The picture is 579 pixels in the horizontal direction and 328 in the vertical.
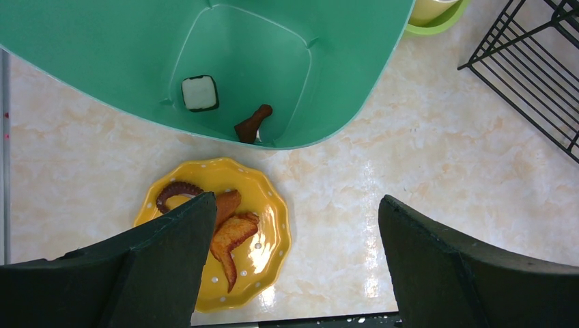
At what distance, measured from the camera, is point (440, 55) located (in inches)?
17.27

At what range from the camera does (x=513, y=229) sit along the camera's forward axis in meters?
0.452

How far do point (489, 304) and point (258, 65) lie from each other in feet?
1.276

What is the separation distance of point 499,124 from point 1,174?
0.688m

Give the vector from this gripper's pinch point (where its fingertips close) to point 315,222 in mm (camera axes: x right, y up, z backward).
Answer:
(29, -62, -264)

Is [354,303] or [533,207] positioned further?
[533,207]

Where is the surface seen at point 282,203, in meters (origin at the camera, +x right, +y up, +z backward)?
(-0.016, -0.052, -0.386)

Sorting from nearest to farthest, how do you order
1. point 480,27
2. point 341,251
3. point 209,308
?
point 209,308 → point 341,251 → point 480,27

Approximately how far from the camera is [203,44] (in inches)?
15.54

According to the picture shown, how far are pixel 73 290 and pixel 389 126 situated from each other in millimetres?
420

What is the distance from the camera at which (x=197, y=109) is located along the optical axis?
1.239 feet

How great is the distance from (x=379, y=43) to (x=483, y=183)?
374mm

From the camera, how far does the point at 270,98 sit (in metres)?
0.404

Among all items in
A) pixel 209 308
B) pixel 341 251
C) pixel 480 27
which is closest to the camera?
pixel 209 308

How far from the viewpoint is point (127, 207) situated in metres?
0.381

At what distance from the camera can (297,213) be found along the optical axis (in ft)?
1.344

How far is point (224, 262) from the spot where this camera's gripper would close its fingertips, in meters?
0.265

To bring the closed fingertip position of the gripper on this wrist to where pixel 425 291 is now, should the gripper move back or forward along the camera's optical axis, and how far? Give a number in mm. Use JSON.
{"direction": "back", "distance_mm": 55}

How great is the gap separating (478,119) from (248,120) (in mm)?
347

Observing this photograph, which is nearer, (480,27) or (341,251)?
(341,251)

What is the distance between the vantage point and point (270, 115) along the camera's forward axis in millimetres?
403

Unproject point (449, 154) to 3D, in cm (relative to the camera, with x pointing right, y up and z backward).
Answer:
(23.3, 1.4, -44.0)

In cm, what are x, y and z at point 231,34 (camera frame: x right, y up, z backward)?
(-8.6, 17.6, -40.0)

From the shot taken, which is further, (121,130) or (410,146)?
(410,146)

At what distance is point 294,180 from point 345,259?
134 millimetres

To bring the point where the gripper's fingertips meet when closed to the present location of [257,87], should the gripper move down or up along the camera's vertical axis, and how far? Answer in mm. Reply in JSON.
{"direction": "up", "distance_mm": 123}

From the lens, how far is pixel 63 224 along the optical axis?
371 mm
